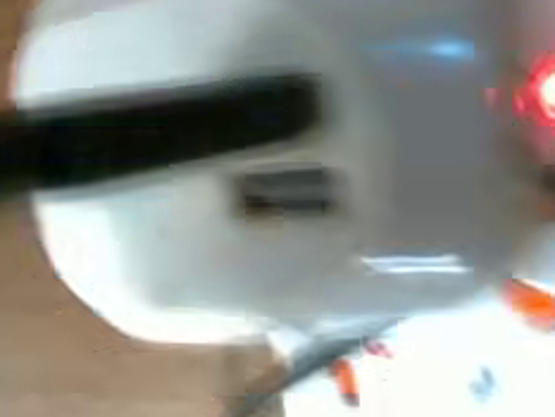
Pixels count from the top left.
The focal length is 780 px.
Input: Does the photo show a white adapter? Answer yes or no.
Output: Yes
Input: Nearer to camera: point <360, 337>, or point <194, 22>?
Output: Point <194, 22>
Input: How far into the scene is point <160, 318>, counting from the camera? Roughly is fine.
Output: Approx. 100 mm
